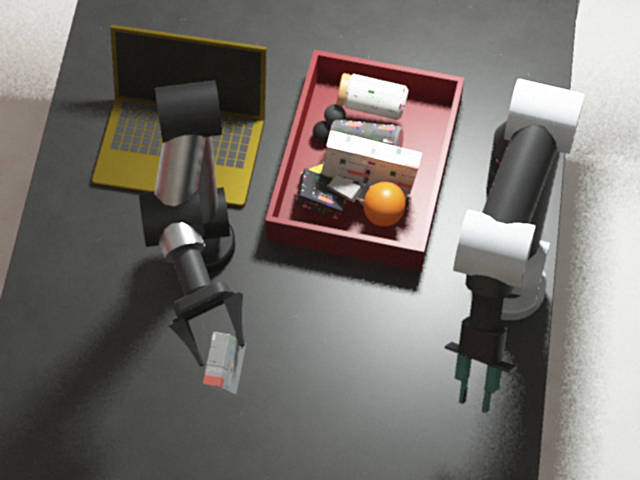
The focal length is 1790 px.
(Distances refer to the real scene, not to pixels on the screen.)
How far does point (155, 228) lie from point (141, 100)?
2.078ft

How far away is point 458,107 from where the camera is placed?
11.483ft

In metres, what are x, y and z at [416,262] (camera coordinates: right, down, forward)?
(0.180, 0.042, 3.339)

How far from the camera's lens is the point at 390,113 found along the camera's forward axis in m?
3.435

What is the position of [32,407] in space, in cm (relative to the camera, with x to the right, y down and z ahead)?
(-51.7, 30.1, 322.3)

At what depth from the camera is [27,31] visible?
4.511 meters

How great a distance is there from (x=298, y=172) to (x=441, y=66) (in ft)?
1.253

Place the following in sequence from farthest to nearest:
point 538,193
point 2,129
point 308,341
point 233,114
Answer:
point 2,129 > point 233,114 > point 308,341 > point 538,193

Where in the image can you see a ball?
(321, 131)

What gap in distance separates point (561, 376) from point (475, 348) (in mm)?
1051

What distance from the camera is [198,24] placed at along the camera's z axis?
365.3 cm

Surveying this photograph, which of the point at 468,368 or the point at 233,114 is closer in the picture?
the point at 468,368

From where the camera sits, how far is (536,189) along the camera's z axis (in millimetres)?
2972

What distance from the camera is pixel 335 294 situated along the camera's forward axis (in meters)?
3.339

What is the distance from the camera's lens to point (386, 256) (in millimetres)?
3346

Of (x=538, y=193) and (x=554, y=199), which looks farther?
(x=554, y=199)

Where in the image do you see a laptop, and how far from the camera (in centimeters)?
[172,66], 345.8 centimeters

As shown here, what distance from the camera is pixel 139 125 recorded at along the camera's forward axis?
11.527 ft

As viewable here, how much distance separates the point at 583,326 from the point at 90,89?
4.195 feet
